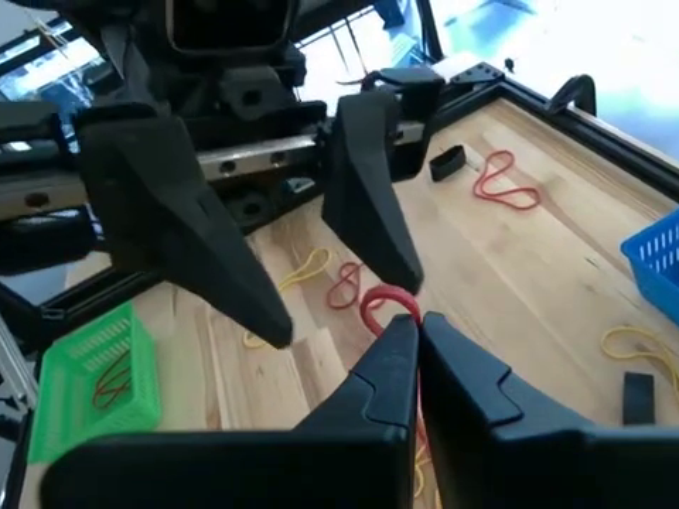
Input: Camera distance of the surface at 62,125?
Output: That's 5.8 in.
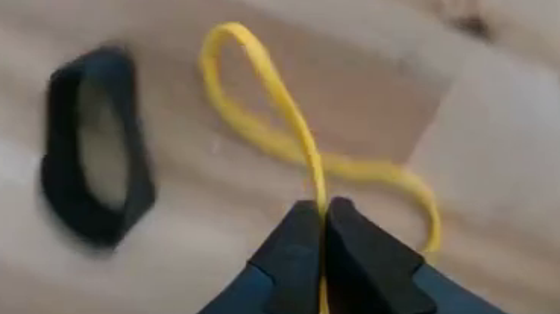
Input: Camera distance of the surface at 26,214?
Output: That's 6.0 in.
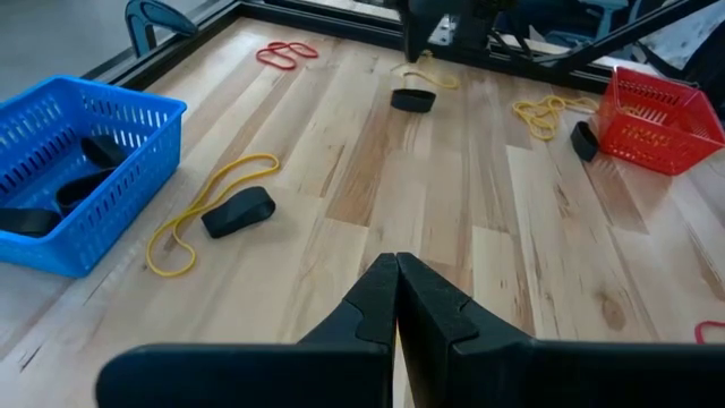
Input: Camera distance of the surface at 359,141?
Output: That's 15.3 in.
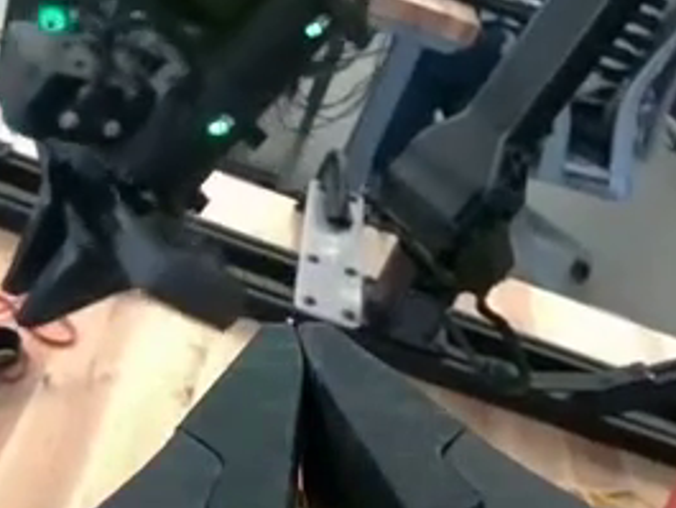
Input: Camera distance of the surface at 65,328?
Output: That's 20.2 in.
